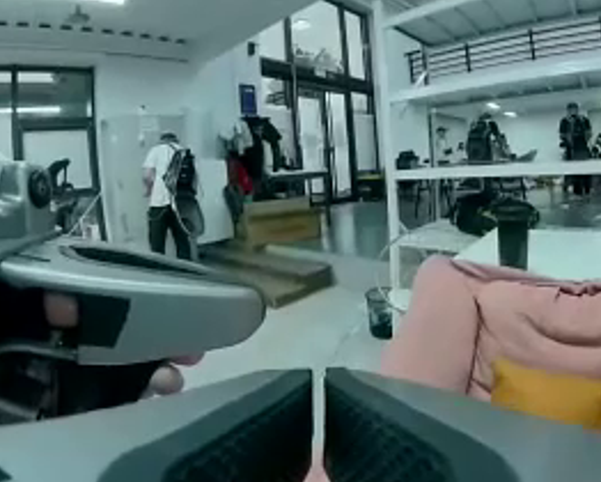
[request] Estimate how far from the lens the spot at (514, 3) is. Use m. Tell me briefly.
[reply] Somewhere near 1.32 m.
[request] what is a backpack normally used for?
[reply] carrying things on your back
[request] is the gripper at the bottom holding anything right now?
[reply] no, its jaws are nearly closed and there's nothing visible between them.
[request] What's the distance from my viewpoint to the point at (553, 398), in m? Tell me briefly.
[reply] About 0.42 m.
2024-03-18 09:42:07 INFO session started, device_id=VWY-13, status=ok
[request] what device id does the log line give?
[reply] VWY-13
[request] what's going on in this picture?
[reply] it's a wide view of a bright workshop-like room with gripper jaws in front, white metal shelving, something covered in pink fabric on the right, and a few people in the background.
